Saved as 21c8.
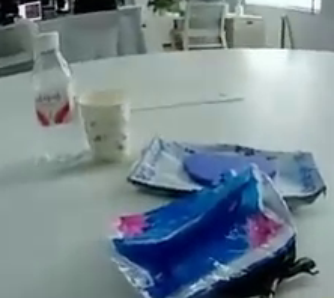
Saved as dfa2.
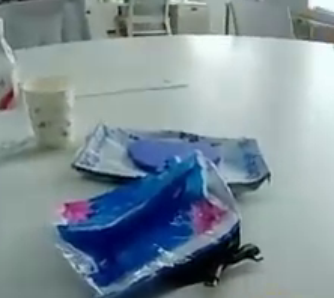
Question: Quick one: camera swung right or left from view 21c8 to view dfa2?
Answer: Right

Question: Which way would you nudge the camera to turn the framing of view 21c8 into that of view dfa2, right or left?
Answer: Right

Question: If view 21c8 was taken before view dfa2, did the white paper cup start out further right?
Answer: Yes

